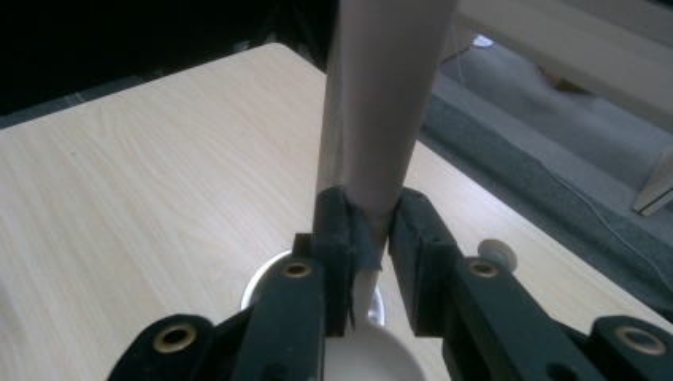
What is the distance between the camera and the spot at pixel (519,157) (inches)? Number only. 52.8
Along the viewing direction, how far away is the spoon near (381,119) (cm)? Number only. 7.1
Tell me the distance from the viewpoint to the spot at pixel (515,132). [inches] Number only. 56.2
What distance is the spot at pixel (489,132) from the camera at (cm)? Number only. 141.0
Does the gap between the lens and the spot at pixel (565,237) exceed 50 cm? yes
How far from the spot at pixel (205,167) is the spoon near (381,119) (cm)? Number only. 40.9
